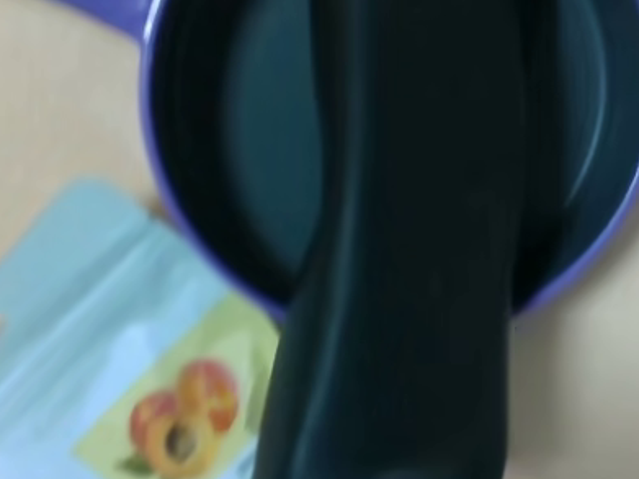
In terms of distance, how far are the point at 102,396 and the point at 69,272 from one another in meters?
0.04

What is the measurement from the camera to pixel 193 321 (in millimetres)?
309

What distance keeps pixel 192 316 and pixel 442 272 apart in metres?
0.09

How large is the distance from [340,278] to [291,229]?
7.8 cm

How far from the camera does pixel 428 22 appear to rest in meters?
0.26

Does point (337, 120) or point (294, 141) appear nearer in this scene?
point (337, 120)

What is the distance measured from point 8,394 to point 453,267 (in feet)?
0.50

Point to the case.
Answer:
(412, 234)

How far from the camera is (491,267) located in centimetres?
25.8

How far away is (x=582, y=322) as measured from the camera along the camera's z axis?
0.33m

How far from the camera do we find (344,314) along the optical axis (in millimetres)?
244

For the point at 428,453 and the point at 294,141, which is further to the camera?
the point at 294,141

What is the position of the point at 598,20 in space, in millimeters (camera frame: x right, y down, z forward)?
(84, -66, 307)

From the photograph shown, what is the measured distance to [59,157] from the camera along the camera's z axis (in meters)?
0.32

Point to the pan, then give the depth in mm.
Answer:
(162, 89), 285 mm

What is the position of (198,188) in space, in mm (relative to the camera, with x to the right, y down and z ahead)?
(-37, -16, 306)

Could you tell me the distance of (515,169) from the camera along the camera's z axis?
0.873ft

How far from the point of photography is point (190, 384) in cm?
31.2

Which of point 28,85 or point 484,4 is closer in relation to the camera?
point 484,4
